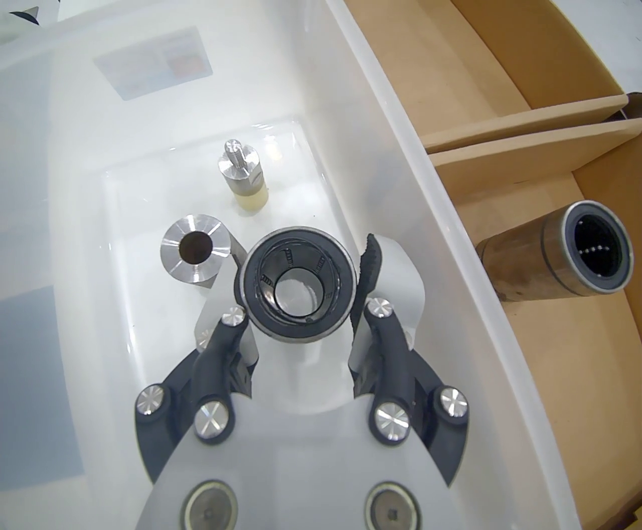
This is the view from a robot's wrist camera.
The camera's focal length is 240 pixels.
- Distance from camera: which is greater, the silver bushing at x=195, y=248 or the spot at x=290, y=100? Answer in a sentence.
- Depth comparison of the silver bushing at x=195, y=248 and the spot at x=290, y=100: the farther is the spot at x=290, y=100.
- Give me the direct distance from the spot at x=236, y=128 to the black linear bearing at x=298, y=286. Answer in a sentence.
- As the crow flies, the spot at x=236, y=128 to the black linear bearing at x=298, y=286 is 0.14 m.
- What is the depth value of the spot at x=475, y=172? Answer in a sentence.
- The z-distance from the camera to the spot at x=475, y=172 is 0.15 m.
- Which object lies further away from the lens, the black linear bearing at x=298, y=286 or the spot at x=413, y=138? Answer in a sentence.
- For the black linear bearing at x=298, y=286 versus the spot at x=413, y=138, the deeper object is the black linear bearing at x=298, y=286.
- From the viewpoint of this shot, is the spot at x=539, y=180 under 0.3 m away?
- Yes
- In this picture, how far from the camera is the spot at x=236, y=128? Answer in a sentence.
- The spot at x=236, y=128 has a depth from the camera of 0.20 m.
